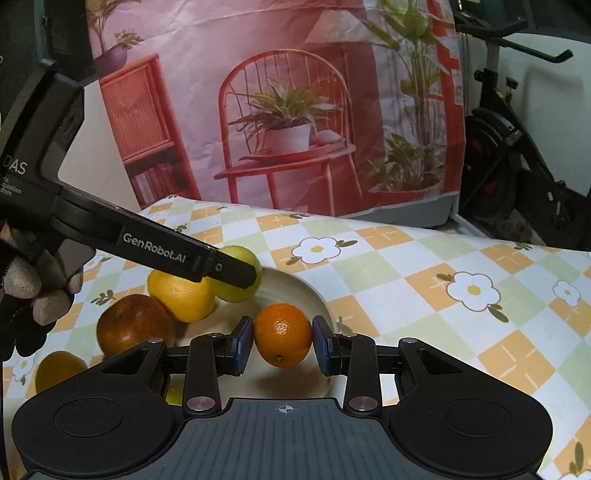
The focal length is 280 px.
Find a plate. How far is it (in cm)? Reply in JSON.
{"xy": [314, 295], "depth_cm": 21.5}
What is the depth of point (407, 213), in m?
1.016
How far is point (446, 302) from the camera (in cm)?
21.1
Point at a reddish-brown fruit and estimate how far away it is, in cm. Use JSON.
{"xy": [135, 327], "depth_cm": 17.7}
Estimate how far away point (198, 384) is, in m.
0.065
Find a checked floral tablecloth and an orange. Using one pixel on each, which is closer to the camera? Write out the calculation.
Checked floral tablecloth: pixel (425, 288), depth ≈ 23.2 cm
Orange: pixel (283, 334), depth ≈ 13.2 cm
Comparison: 13.2 < 23.2
Closer to the camera: orange
